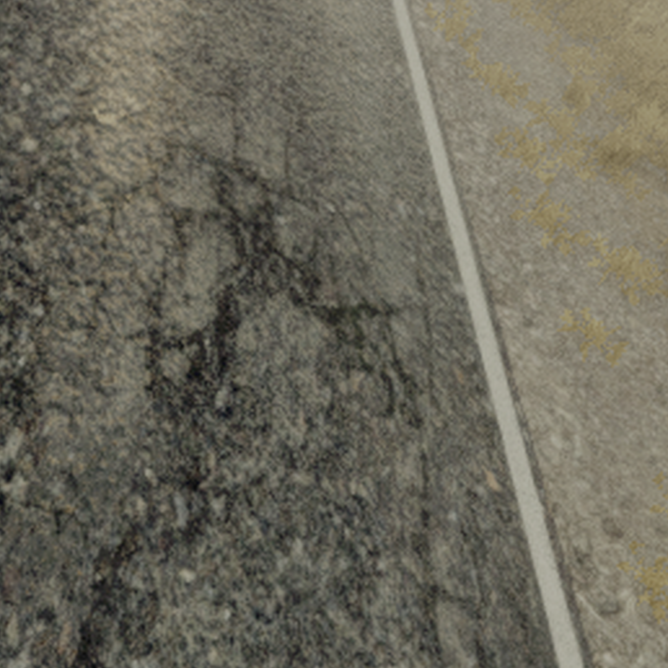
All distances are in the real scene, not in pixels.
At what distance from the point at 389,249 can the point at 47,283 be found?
2549 mm

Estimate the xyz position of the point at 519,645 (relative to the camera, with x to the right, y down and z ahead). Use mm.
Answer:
(879, 1545, 4170)

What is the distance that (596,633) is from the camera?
15.4 feet

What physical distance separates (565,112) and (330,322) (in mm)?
5282

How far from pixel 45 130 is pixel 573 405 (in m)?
3.89

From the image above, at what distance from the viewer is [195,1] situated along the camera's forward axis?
272 inches

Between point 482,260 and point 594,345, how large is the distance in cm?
102

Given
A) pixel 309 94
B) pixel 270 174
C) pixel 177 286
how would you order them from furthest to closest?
pixel 309 94
pixel 270 174
pixel 177 286

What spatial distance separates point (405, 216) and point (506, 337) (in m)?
1.12

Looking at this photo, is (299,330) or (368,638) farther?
(299,330)

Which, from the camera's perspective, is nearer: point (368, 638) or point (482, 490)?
point (368, 638)

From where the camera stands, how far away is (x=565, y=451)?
18.5ft

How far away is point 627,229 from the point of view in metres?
8.24

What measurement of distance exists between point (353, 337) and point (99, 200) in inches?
66.5

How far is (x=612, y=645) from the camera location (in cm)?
468

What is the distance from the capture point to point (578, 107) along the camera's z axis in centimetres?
946

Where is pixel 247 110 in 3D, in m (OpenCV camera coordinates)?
(-0.67, -1.57, 6.20)

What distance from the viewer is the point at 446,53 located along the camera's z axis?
9038 millimetres

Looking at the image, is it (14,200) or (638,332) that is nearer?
(14,200)

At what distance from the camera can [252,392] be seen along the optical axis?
14.3ft

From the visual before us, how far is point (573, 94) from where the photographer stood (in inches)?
375

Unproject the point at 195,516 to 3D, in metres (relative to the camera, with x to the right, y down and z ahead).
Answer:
(-0.63, 0.83, 3.64)

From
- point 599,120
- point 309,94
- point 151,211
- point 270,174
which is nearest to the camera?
point 151,211
